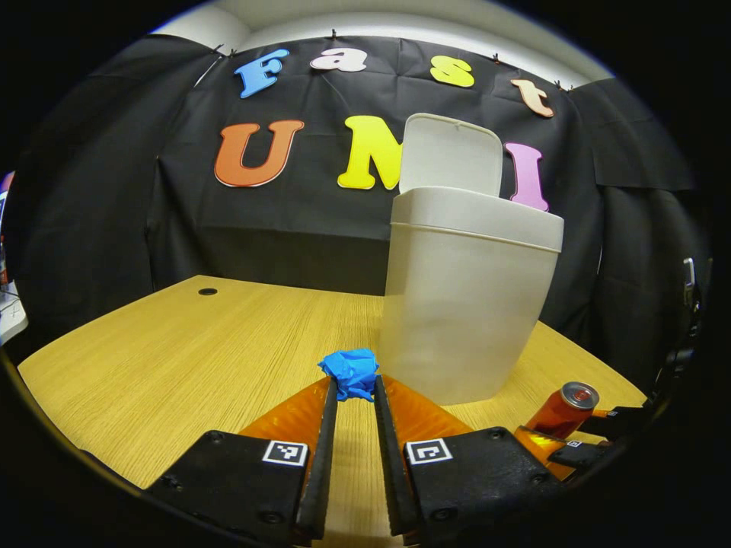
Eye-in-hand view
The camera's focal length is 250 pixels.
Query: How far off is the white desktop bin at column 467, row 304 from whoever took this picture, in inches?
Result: 8.4 in
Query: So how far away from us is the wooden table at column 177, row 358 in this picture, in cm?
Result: 25.3 cm
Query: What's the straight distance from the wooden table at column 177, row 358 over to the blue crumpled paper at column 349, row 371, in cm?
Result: 29.5 cm
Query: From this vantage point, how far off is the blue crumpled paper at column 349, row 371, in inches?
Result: 5.3 in
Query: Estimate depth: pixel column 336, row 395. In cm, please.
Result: 12.2 cm
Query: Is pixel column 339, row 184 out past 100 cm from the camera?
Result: no
